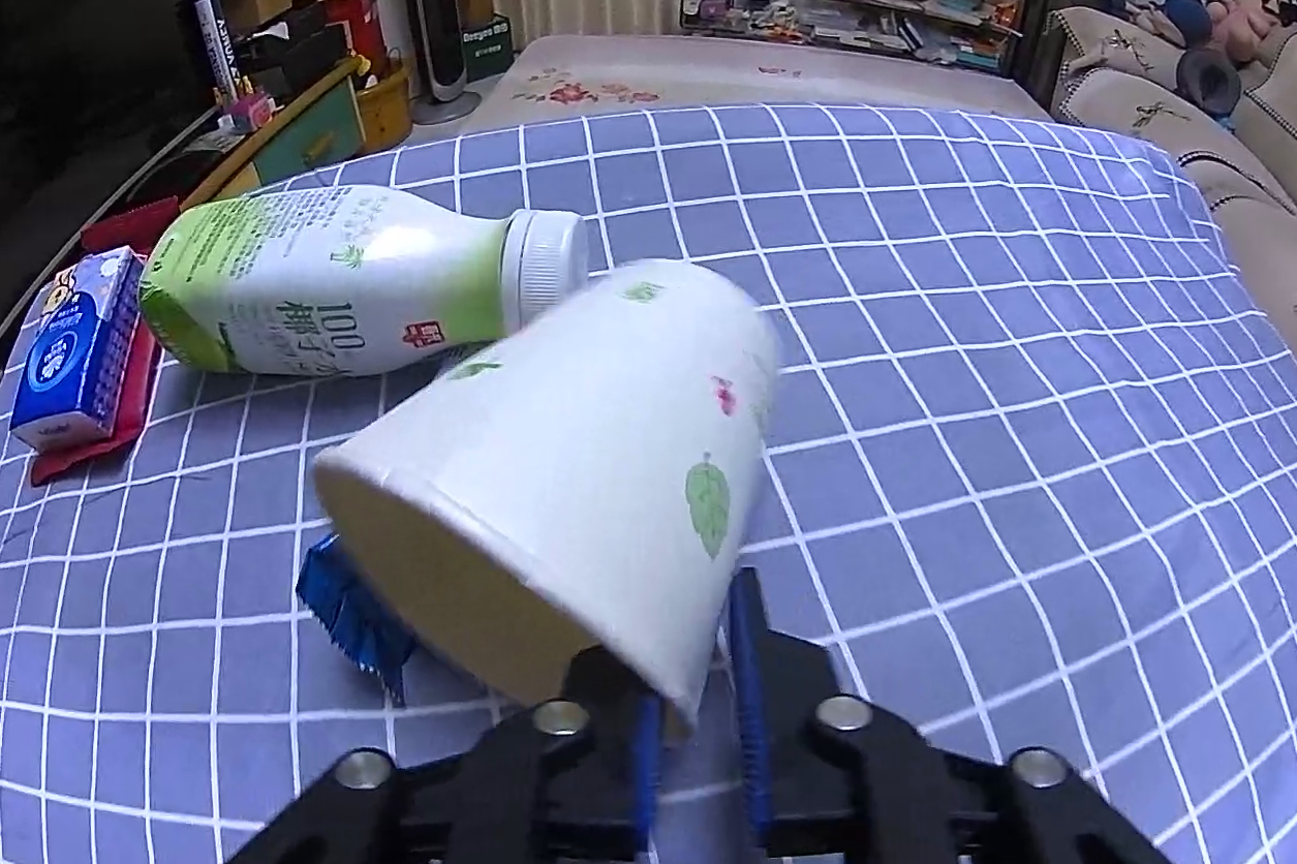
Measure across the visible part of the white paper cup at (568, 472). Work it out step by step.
True span ~ 6.6 cm
Endpoints: (377, 421), (746, 521)
Span in the image = sqrt((746 - 377)**2 + (521 - 421)**2) = 382 px
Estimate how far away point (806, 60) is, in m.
1.771
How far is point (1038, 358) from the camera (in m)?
0.194
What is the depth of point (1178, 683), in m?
0.125
